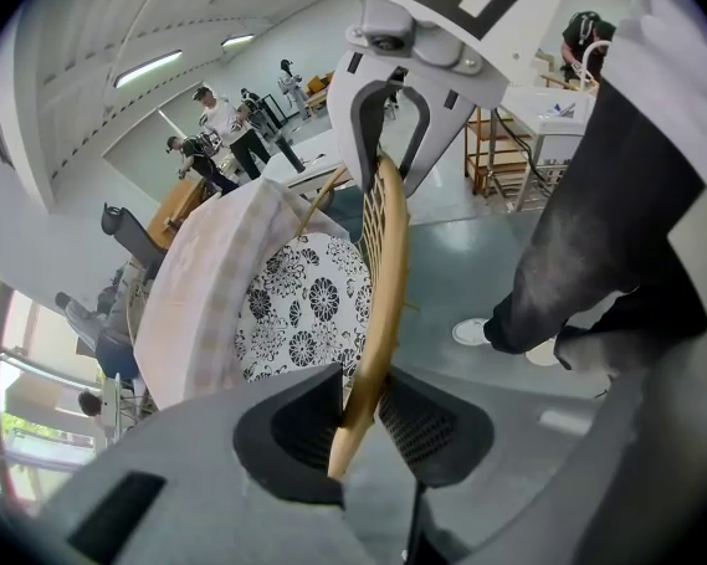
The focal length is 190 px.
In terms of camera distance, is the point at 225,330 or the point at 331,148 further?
the point at 331,148

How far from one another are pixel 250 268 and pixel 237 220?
11.5 centimetres

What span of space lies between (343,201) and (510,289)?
0.998 metres

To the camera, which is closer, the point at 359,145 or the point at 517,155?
the point at 359,145

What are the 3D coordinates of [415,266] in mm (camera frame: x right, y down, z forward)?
(298, -77, 869)

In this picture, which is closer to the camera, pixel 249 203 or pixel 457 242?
pixel 249 203

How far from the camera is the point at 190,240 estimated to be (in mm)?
502

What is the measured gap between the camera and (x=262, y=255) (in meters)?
0.420

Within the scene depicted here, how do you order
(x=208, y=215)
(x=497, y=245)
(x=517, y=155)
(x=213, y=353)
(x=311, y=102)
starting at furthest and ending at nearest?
1. (x=311, y=102)
2. (x=517, y=155)
3. (x=497, y=245)
4. (x=208, y=215)
5. (x=213, y=353)

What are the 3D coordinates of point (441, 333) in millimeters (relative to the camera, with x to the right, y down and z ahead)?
(361, 213, 717)

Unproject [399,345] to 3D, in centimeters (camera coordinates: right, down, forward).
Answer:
(19.5, 27.3, 77.1)

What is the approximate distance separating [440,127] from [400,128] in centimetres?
279.2

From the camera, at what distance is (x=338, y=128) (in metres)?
0.119

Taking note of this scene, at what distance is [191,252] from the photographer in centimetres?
44.6

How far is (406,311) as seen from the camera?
812mm

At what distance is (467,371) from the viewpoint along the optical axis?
0.619 metres

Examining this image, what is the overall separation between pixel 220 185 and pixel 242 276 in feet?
11.419

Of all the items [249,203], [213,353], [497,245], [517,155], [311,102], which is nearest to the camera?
[213,353]

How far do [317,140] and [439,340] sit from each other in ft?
3.969

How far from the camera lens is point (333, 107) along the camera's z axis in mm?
107

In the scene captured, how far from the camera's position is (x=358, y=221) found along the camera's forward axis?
3.379 feet

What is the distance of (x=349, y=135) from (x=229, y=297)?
361mm

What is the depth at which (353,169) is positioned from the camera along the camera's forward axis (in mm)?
144
